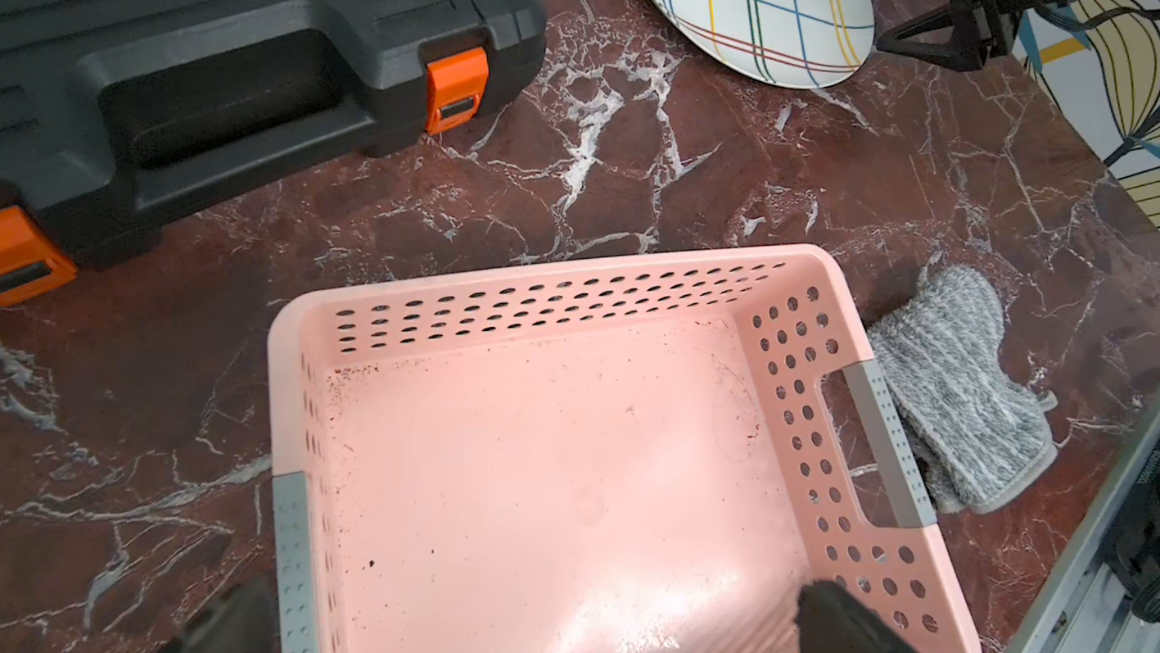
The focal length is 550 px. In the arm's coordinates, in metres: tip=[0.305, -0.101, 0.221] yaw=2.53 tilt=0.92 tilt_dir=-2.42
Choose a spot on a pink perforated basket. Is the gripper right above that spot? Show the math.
Pink perforated basket: at (562, 491)
Spot straight below the gripper: (414, 570)
Gap right in the image: about 0.078 m
Gap up in the image: about 0.037 m
Image right, in the arm's axes = (cos(yaw), sin(yaw)) = (cos(2.53), sin(2.53)) = (-0.819, 0.574)
Image up, in the arm's axes = (-sin(yaw), cos(yaw)) = (-0.574, -0.819)
Move = gap right * image right + gap up * image up = 0.078 * (-0.819, 0.574) + 0.037 * (-0.574, -0.819) = (-0.085, 0.014) m
Target = tip + move = (0.305, -0.101) + (-0.085, 0.014) = (0.220, -0.087) m
Distance to move = sqrt((-0.085)^2 + 0.014^2) = 0.086 m
Lined up (within 0.02 m)? 0.086 >= 0.02, so no
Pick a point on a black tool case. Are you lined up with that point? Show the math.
Black tool case: at (88, 13)
Spot straight below the gripper: (414, 570)
Gap right in the image: about -0.168 m
Gap up in the image: about 0.214 m
Image right, in the arm's axes = (cos(yaw), sin(yaw)) = (cos(2.53), sin(2.53)) = (-0.819, 0.574)
Image up, in the arm's axes = (-sin(yaw), cos(yaw)) = (-0.574, -0.819)
Move = gap right * image right + gap up * image up = -0.168 * (-0.819, 0.574) + 0.214 * (-0.574, -0.819) = (0.015, -0.272) m
Target = tip + move = (0.305, -0.101) + (0.015, -0.272) = (0.320, -0.373) m
Distance to move = sqrt(0.015^2 + (-0.272)^2) = 0.272 m
Lined up (within 0.02 m)? 0.272 >= 0.02, so no
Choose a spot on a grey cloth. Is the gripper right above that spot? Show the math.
Grey cloth: at (977, 429)
Spot straight below the gripper: (414, 570)
Gap right in the image: about 0.361 m
Gap up in the image: about 0.075 m
Image right, in the arm's axes = (cos(yaw), sin(yaw)) = (cos(2.53), sin(2.53)) = (-0.819, 0.574)
Image up, in the arm's axes = (-sin(yaw), cos(yaw)) = (-0.574, -0.819)
Move = gap right * image right + gap up * image up = 0.361 * (-0.819, 0.574) + 0.075 * (-0.574, -0.819) = (-0.339, 0.146) m
Target = tip + move = (0.305, -0.101) + (-0.339, 0.146) = (-0.034, 0.045) m
Distance to move = sqrt((-0.339)^2 + 0.146^2) = 0.369 m
Lined up (within 0.02 m)? 0.369 >= 0.02, so no
